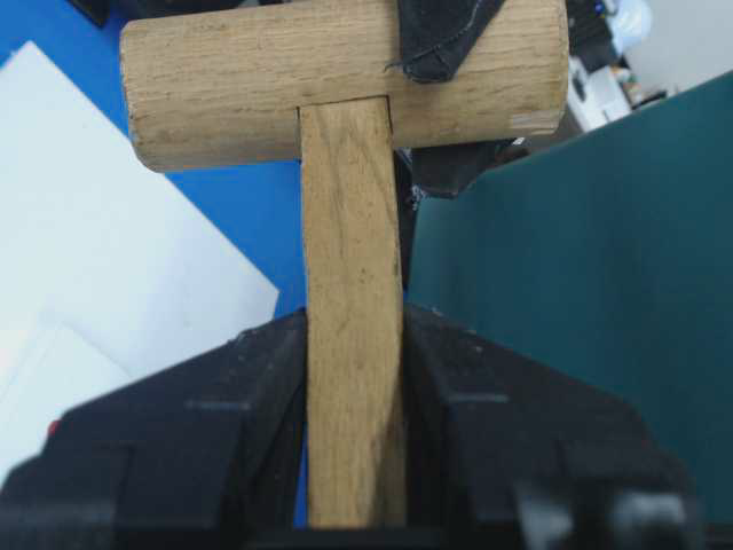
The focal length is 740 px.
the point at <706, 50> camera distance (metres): 2.23
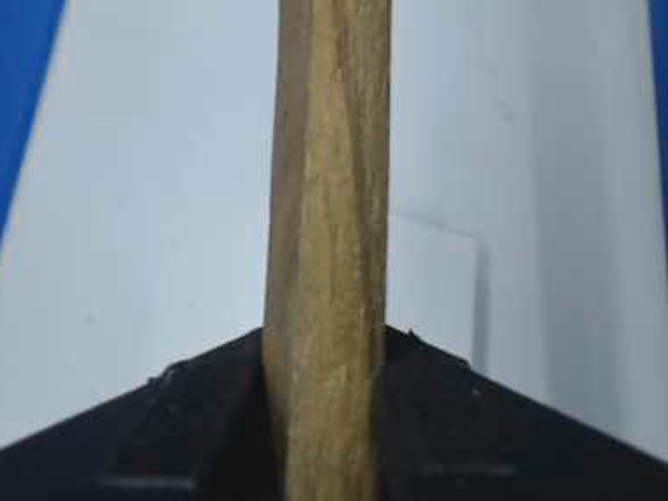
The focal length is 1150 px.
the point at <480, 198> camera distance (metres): 0.39
